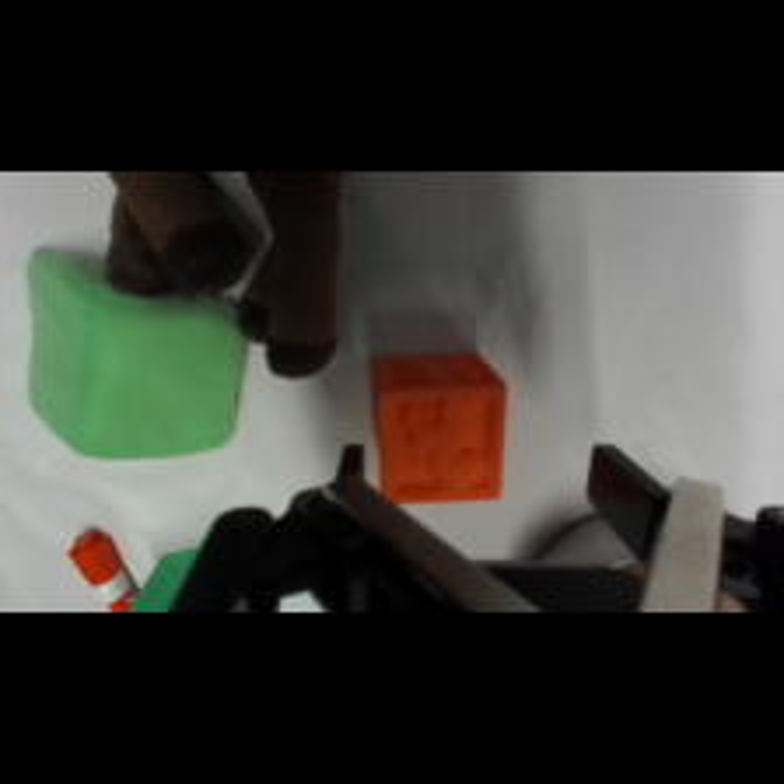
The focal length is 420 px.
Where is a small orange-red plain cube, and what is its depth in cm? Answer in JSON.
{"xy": [439, 421], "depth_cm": 17.7}
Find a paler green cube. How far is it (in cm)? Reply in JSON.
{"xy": [117, 376], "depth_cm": 17.0}
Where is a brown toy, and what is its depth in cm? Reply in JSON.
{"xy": [173, 232], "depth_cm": 14.2}
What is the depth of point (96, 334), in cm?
16.3
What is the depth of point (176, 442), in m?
0.20
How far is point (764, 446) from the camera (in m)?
0.24
